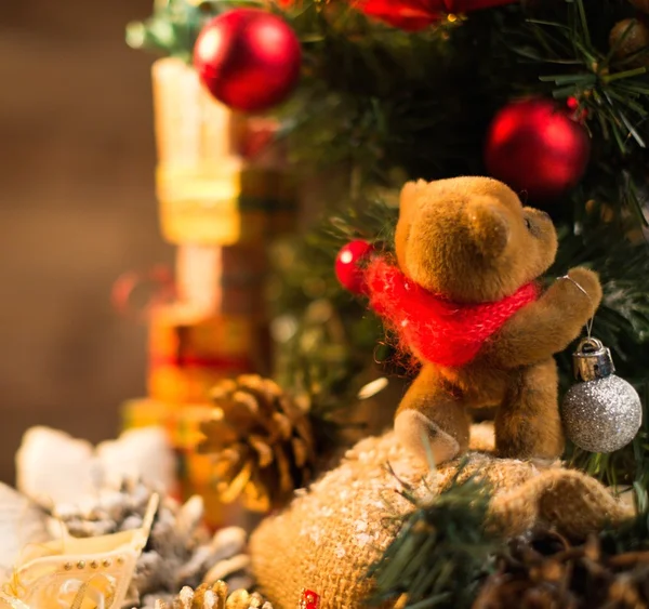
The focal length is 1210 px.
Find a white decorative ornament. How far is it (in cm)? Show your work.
Position in the image: (90, 464)
Edges: (16, 471), (174, 458)
Span in the image = sqrt((174 - 16)**2 + (471 - 458)**2) = 159 px
True span ~ 7.1 cm
Depth = focal length * true span / span in the image = 1210 * 7.1 / 159 = 54.0 cm
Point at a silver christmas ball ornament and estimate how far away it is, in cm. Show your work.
Position in the image: (599, 402)
Edges: (588, 338), (609, 451)
Span in the image = sqrt((609 - 588)**2 + (451 - 338)**2) = 115 px
True span ~ 4.0 cm
Depth = focal length * true span / span in the image = 1210 * 4.0 / 115 = 42.1 cm
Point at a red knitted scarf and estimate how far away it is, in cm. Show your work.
Position in the image: (436, 315)
Edges: (369, 295), (497, 330)
Span in the image = sqrt((497 - 369)**2 + (330 - 295)**2) = 133 px
True span ~ 4.6 cm
Depth = focal length * true span / span in the image = 1210 * 4.6 / 133 = 41.8 cm
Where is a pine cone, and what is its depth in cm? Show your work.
Position in the image: (257, 442)
Edges: (241, 376), (274, 506)
Span in the image = sqrt((274 - 241)**2 + (506 - 376)**2) = 134 px
True span ~ 5.6 cm
Depth = focal length * true span / span in the image = 1210 * 5.6 / 134 = 50.6 cm
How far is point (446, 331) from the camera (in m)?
0.415
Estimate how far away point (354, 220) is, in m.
0.499
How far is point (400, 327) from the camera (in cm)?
42.6
